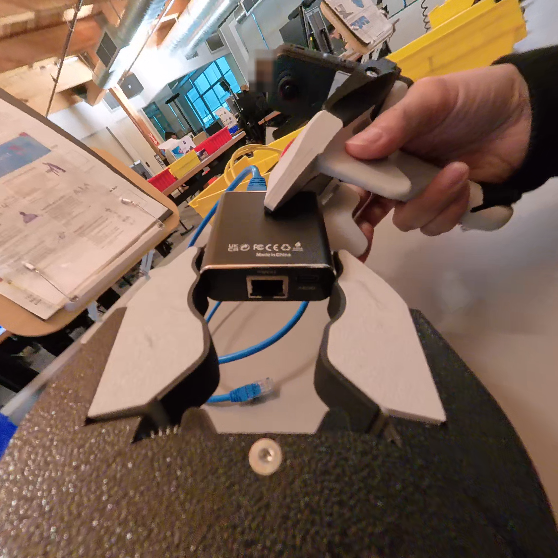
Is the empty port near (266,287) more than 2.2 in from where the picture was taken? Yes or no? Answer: Yes.
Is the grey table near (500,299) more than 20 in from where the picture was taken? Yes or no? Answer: No.
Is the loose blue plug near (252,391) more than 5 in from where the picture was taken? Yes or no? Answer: Yes.
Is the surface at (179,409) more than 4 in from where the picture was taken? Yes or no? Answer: No.
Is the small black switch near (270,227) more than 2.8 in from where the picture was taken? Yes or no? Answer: Yes.
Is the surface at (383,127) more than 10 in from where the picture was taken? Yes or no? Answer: No.
